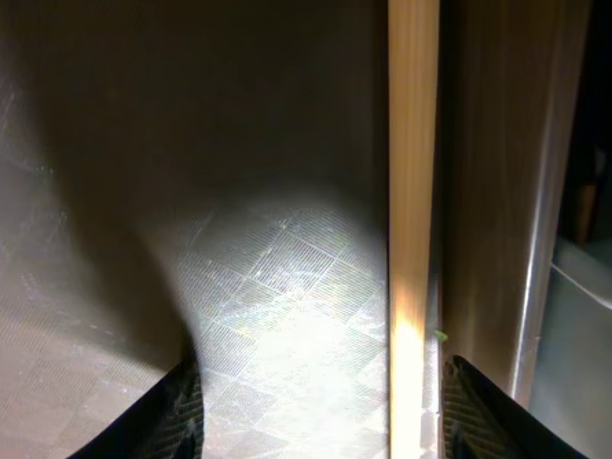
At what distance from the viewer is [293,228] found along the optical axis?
8.3 cm

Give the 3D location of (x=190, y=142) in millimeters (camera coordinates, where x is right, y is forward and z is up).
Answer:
(-19, 73, 14)

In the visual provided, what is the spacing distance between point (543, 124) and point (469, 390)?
0.05m

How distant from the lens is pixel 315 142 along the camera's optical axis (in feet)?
0.25

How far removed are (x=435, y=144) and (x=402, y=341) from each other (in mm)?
44

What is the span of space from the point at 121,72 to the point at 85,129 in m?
0.01

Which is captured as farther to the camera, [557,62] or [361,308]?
[361,308]

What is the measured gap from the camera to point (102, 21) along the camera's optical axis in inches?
2.50

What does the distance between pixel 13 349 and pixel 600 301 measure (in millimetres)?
106

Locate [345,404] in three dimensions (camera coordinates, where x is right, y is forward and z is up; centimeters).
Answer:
(1.0, 10.8, -4.3)

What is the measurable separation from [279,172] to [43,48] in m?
0.04

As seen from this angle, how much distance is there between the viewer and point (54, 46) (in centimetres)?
6.4

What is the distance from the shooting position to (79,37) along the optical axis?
0.06m

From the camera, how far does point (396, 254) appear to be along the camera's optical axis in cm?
8.6

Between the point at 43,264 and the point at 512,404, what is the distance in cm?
8.3

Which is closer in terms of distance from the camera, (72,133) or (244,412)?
(72,133)

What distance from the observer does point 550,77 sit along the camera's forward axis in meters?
0.07

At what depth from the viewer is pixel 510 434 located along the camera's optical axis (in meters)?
0.06

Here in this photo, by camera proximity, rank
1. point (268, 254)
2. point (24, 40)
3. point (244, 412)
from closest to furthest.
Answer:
point (24, 40) < point (268, 254) < point (244, 412)

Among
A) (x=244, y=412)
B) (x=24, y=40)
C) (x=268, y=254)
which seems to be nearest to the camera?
(x=24, y=40)

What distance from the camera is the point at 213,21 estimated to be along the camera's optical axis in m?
0.07

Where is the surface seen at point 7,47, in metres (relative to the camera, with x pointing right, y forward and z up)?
(-0.041, 0.064, 0.025)

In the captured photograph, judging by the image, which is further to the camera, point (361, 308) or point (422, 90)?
point (361, 308)
